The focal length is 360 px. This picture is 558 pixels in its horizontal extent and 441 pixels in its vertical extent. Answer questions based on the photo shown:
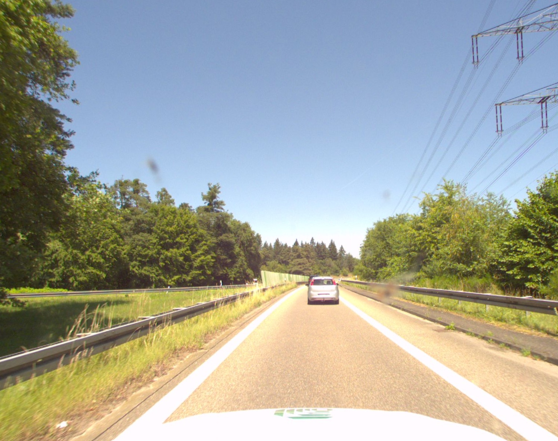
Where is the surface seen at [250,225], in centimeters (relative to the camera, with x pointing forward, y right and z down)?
(7699, -573, 131)

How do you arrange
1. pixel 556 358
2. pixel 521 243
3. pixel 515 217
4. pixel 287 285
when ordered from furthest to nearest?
1. pixel 287 285
2. pixel 515 217
3. pixel 521 243
4. pixel 556 358

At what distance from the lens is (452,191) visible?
3424 centimetres

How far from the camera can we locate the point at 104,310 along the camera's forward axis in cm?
2159

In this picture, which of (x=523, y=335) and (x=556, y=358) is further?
(x=523, y=335)

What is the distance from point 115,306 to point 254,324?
1574 cm

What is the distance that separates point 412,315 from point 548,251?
33.2 ft

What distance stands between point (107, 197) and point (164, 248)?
5396 centimetres

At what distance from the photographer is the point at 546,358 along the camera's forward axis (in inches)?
220

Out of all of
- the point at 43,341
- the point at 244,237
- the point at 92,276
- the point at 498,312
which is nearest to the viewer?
the point at 498,312

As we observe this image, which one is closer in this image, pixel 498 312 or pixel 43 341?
pixel 498 312

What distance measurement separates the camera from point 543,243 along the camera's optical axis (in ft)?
59.8

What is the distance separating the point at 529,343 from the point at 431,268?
2577cm

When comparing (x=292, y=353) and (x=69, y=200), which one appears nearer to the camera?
(x=292, y=353)

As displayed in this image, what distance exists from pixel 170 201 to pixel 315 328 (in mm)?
66933

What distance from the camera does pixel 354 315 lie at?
13.0 meters

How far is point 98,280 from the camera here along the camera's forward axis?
57.2 metres

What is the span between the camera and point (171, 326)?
8.43 meters

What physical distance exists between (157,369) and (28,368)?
6.31ft

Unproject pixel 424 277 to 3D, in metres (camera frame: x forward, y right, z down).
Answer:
(31.74, 13.29, 5.14)

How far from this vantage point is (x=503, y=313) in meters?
9.04

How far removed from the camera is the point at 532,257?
17.4 metres

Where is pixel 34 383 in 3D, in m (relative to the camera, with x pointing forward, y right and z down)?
(4.17, -2.85, 1.88)
